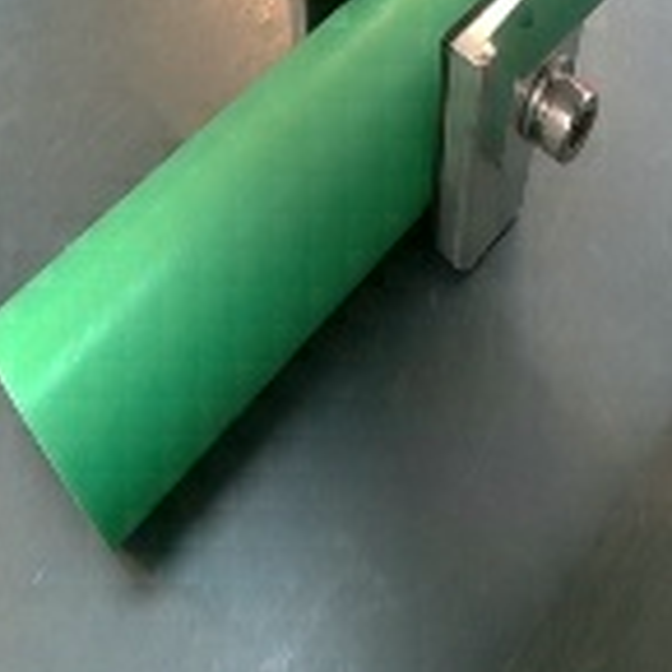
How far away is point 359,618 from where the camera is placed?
0.376ft

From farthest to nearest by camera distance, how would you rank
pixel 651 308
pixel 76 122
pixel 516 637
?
1. pixel 76 122
2. pixel 651 308
3. pixel 516 637

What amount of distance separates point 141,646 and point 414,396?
5.4cm

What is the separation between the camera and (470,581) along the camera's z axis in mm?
116

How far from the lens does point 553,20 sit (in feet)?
0.39

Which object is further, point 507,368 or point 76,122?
point 76,122

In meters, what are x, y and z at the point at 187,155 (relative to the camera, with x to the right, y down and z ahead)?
(-0.025, -0.023, 0.125)

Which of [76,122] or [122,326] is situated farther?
[76,122]

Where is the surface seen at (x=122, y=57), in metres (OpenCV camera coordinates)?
(-0.049, -0.048, 0.166)

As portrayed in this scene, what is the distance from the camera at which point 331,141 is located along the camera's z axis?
124mm

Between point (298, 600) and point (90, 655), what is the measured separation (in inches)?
1.28

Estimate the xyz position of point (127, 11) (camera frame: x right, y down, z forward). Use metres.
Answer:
(-0.050, -0.058, 0.172)

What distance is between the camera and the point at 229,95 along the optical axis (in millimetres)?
160

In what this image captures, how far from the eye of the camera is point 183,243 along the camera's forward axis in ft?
0.38

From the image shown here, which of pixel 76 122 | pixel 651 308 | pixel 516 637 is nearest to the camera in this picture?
pixel 516 637

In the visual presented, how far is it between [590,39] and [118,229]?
0.11 m

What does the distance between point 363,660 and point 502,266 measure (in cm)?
6.1

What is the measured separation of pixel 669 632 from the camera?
8.9cm

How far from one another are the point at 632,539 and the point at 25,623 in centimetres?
9.3

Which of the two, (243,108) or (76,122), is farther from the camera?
(76,122)

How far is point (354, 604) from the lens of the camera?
11.6cm

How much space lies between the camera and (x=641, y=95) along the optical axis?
0.507 feet
